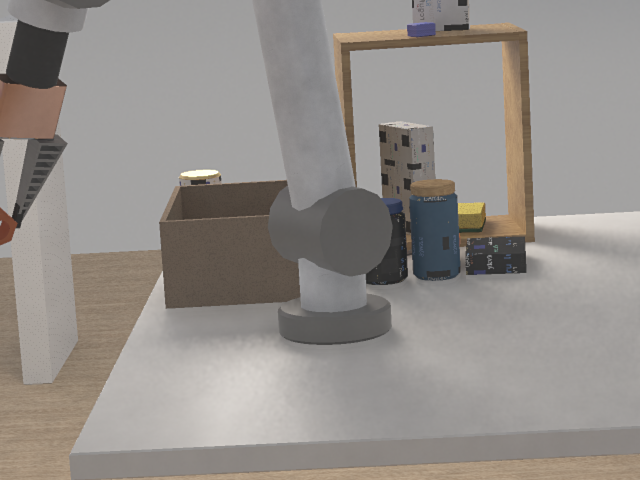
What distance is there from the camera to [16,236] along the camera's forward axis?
5452 millimetres

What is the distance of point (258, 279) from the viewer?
2539mm

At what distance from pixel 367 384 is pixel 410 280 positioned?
53.8 cm

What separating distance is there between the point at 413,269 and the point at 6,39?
9.695ft

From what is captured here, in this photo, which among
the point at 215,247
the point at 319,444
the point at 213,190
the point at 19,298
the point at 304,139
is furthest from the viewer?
the point at 19,298

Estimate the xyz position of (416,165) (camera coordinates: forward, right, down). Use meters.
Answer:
(2.860, 0.147, -0.114)

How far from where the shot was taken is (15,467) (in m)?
4.753

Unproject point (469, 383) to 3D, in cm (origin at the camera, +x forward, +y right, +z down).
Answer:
(209.2, 16.7, 16.0)

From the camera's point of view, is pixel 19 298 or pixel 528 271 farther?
pixel 19 298

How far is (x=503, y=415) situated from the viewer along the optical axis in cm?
196.3

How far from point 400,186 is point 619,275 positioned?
1.453 ft

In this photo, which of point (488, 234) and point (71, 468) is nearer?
point (71, 468)

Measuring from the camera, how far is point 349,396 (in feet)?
6.783

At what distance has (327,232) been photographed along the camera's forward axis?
2.267 metres

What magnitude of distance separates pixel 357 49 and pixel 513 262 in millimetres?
409

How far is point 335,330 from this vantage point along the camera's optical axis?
2292mm

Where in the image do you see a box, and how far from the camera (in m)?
(495,255), 2.637 m

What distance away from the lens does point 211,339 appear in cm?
236.1
